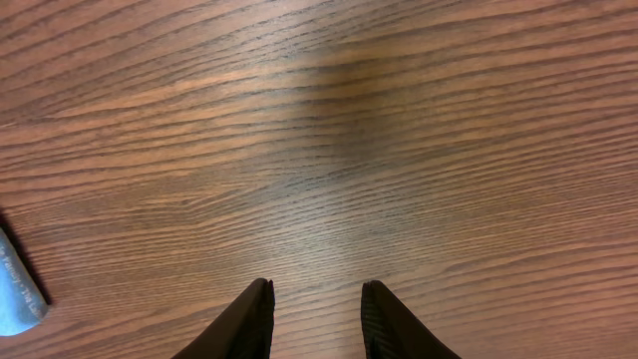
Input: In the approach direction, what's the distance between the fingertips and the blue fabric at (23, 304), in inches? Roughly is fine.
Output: Along where the gripper points, the separation between its tips and the blue fabric is 4 inches.
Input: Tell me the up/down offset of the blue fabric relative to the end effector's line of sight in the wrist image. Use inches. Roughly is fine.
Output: To line the gripper up with the blue fabric in its own frame, it must move 5 inches down.
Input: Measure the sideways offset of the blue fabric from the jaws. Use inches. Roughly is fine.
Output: Compared with the fingertips, the blue fabric sits off to the side by 9 inches to the left.
